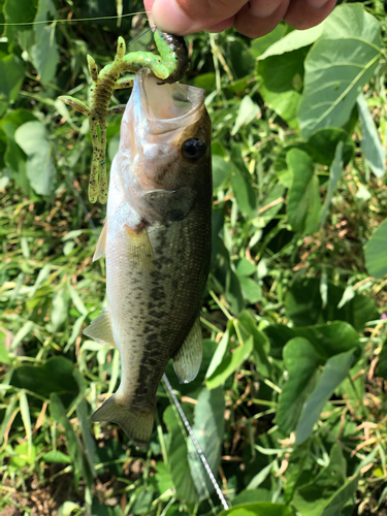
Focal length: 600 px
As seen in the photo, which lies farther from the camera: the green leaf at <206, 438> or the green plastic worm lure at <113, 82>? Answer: the green leaf
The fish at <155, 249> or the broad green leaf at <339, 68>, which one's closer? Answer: the fish
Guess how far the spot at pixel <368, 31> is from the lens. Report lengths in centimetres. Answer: ~44.7 centimetres
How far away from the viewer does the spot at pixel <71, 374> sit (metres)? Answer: ~0.487 metres
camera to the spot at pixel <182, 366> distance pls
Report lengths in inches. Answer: ~12.8 inches
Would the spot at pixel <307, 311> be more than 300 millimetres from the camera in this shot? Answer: yes
